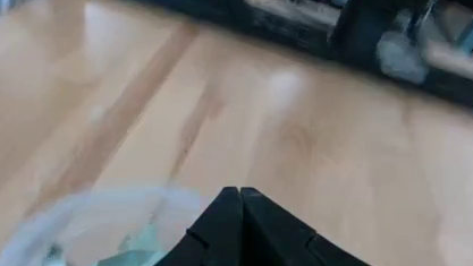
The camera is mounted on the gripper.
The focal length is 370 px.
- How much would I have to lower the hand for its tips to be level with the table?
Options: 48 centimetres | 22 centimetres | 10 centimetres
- 10 centimetres
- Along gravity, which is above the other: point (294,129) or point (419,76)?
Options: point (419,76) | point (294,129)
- point (419,76)
